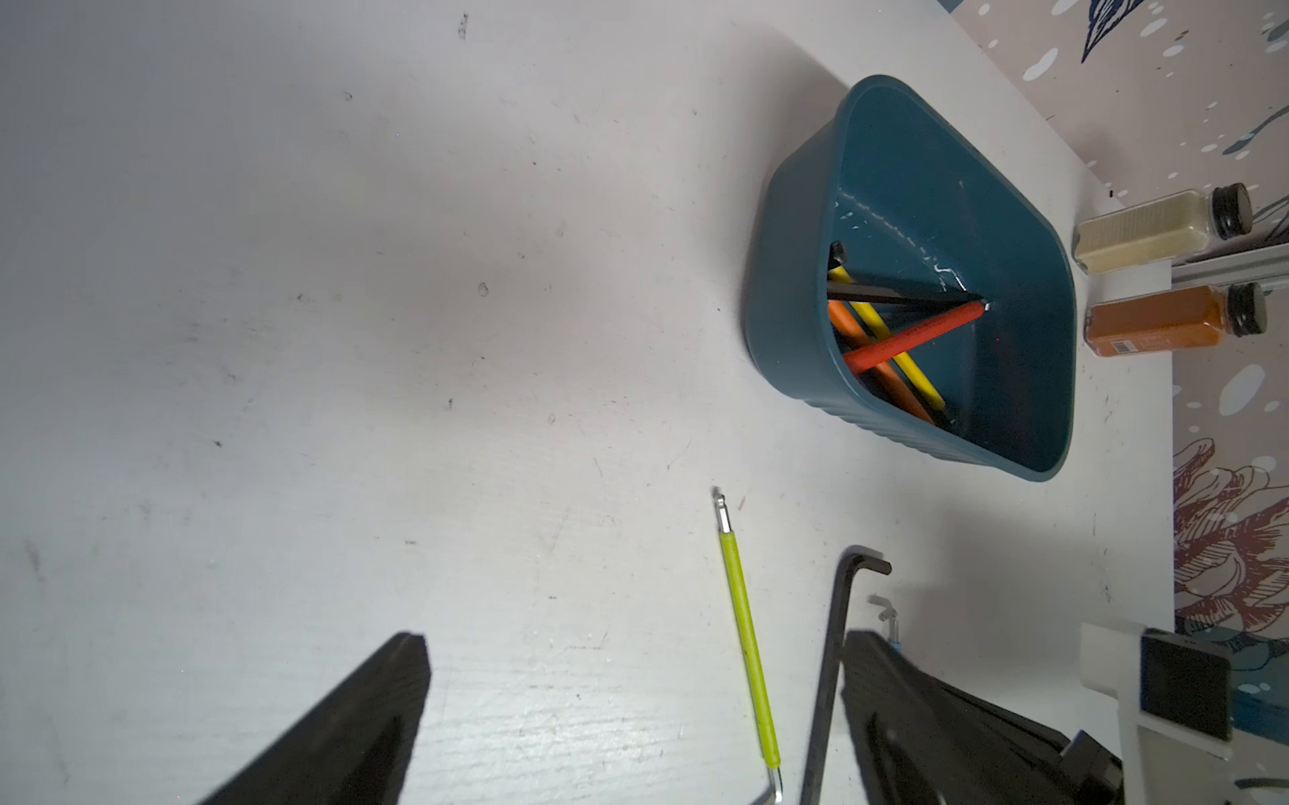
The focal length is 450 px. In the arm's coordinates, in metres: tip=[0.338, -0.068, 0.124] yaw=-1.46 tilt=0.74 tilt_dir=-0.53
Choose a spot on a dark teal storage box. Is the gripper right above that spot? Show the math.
Dark teal storage box: pixel (888, 186)
Spot straight below the gripper: (510, 545)
Offset right in the picture ≈ 0.219 m
Offset up in the picture ≈ 0.188 m
Picture right, in the arm's axes = (cos(yaw), sin(yaw)) = (cos(-1.46), sin(-1.46)) = (0.111, -0.994)
Picture up, in the arm's axes = (-sin(yaw), cos(yaw)) = (0.994, 0.111)
Move = offset right × picture right + offset up × picture up = 0.219 × (0.111, -0.994) + 0.188 × (0.994, 0.111) = (0.211, -0.197) m
New position = tip + move = (0.338, -0.068) + (0.211, -0.197) = (0.549, -0.265) m
Distance to move = √(0.211² + (-0.197)²) = 0.289 m
Lined up (within 0.02 m)? 0.289 ≥ 0.02, so no
